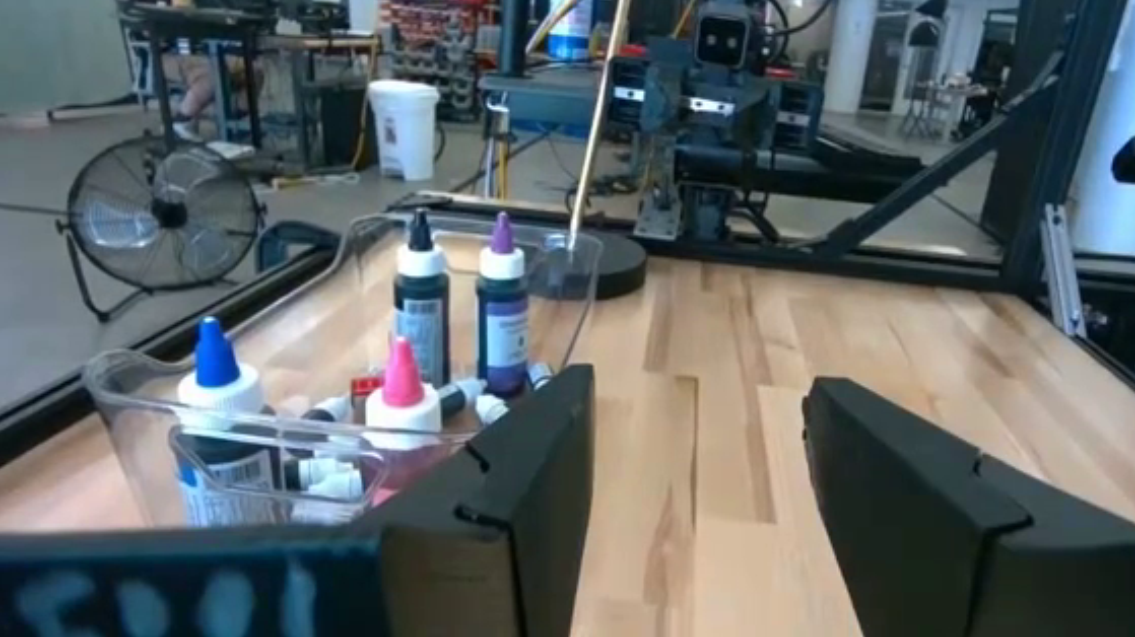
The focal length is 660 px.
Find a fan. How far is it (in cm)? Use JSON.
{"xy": [161, 226], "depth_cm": 198.0}
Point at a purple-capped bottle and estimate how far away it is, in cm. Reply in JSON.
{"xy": [504, 386], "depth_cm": 35.8}
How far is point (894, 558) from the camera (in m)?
0.078
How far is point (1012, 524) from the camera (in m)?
0.060
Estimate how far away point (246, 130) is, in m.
3.380
